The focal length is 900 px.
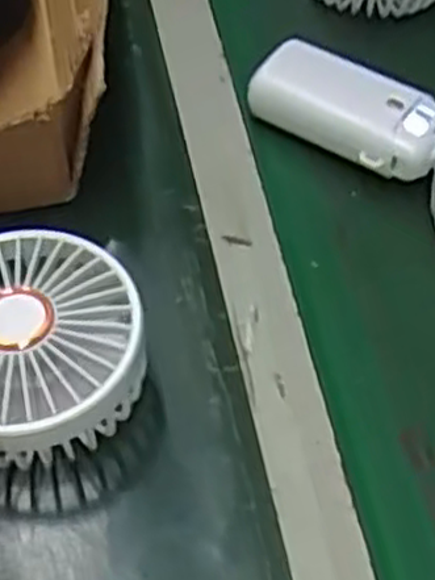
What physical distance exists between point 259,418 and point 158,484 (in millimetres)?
52

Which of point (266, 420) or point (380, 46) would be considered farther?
point (380, 46)

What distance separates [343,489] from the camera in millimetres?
349

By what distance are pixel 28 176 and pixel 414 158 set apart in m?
0.179

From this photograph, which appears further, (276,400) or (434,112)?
(434,112)

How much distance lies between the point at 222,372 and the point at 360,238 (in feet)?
0.368

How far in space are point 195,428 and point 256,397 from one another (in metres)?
0.031

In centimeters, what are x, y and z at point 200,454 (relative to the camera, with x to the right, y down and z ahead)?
(-0.7, 6.4, 34.5)

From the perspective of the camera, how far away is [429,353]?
409mm

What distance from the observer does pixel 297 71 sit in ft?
1.476

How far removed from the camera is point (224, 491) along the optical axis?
13.23 inches

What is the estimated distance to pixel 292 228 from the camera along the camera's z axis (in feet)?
1.426

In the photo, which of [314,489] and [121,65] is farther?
[121,65]

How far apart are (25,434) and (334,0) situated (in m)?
0.330

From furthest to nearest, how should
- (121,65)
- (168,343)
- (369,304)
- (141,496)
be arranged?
(121,65), (369,304), (168,343), (141,496)

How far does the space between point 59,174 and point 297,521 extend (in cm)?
17.7

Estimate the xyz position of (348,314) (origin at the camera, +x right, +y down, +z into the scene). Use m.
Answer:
(0.060, 0.012, 0.415)

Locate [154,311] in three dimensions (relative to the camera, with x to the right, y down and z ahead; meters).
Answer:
(-0.027, 0.009, 0.386)

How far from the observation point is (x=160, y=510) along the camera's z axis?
332 millimetres

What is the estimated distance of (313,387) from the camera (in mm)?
372

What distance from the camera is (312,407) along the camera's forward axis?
1.208 ft

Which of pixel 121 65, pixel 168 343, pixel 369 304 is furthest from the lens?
pixel 121 65

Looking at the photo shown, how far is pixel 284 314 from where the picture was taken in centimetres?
39.8
